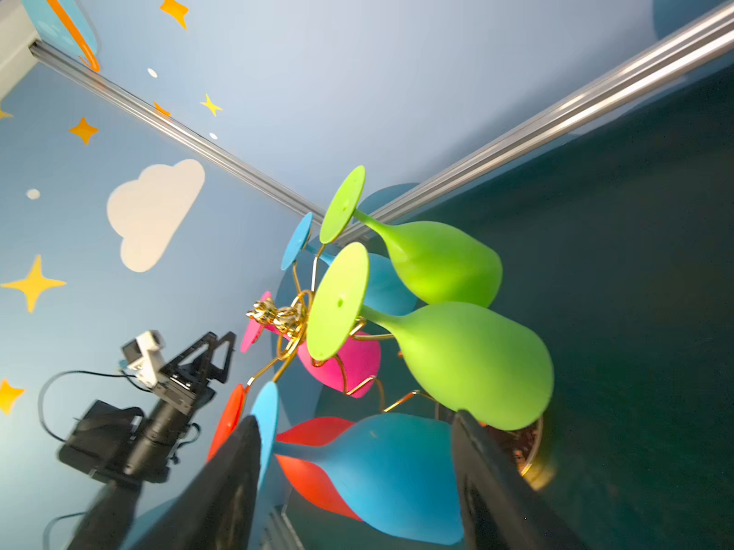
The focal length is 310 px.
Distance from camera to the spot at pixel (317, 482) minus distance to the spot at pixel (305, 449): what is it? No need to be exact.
Approx. 0.07 meters.
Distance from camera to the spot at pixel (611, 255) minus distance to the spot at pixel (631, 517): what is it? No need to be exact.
Approx. 0.09 meters.
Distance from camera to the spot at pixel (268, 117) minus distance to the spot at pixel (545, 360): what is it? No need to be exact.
Approx. 0.41 meters.
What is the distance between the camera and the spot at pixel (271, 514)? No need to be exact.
Approx. 0.81 meters.
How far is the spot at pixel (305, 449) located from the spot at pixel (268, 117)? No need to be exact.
Approx. 0.63 meters.
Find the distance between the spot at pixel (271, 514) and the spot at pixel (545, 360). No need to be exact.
Approx. 0.85 meters.
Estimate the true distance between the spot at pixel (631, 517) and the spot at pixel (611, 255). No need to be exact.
Approx. 0.24 meters.
